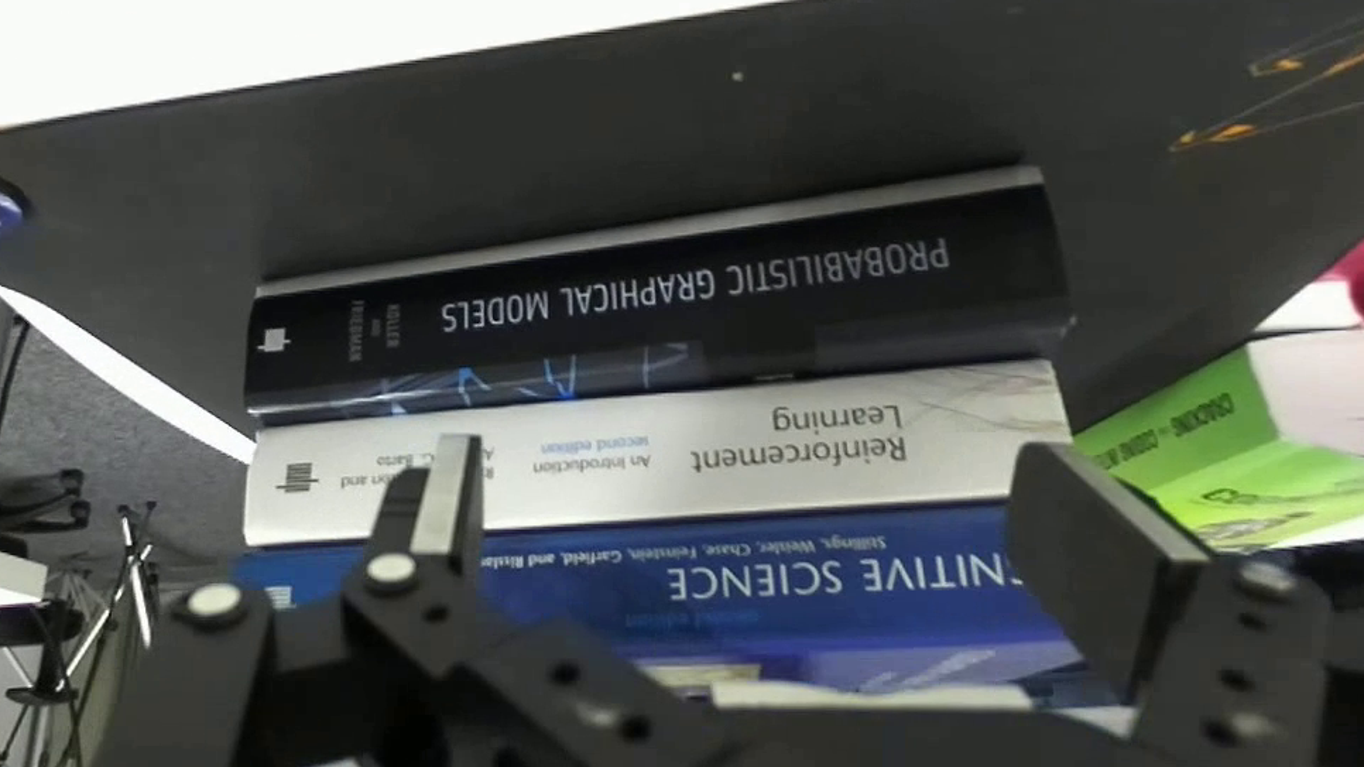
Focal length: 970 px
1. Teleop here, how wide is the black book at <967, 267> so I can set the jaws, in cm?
It measures about 5.0 cm.
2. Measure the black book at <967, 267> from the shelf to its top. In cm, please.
It stands 4.7 cm high.
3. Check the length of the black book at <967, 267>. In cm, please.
close to 23.7 cm
